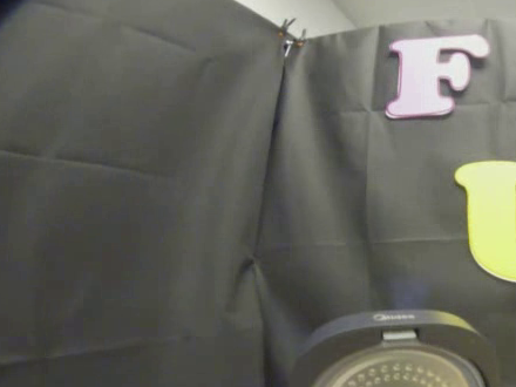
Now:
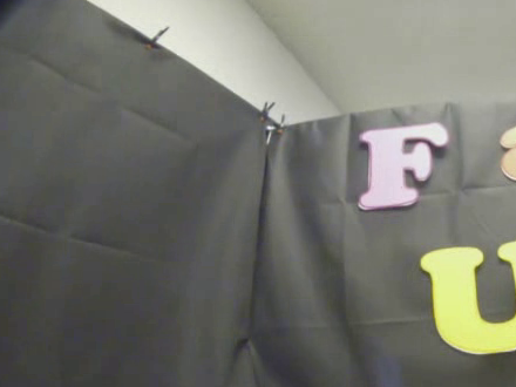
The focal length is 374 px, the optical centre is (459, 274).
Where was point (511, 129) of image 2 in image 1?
out of view
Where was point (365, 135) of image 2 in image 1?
[395, 44]
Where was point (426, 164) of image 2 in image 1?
[463, 75]
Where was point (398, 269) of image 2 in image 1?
[429, 181]
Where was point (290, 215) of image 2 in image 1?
[307, 125]
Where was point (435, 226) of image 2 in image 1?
[473, 138]
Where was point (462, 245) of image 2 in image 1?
[503, 159]
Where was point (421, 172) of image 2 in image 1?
[458, 82]
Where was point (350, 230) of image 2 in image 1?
[375, 139]
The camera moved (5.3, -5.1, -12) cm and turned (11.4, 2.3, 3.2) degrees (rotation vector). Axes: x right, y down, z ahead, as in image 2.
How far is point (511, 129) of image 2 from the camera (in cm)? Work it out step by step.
Match in image 1: out of view, so can't triangulate
Estimated depth: about 121.7 cm
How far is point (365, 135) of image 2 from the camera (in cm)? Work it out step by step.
Match in image 1: (395, 44)
Lens distortion: too large to triangulate
Estimated depth: about 124.2 cm
